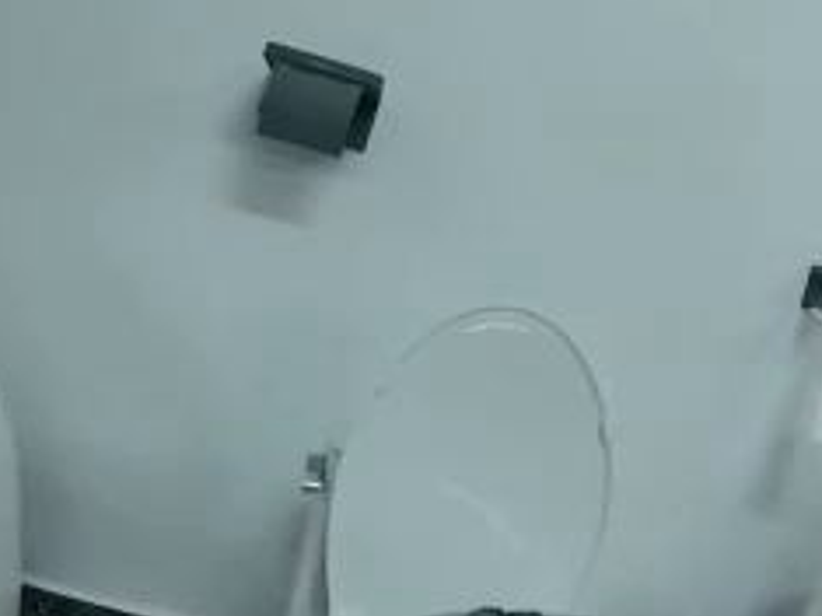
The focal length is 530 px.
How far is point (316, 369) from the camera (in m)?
0.851
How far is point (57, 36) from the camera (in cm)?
63.7
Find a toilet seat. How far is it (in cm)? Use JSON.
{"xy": [473, 474], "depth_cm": 62.8}
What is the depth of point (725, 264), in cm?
100.2
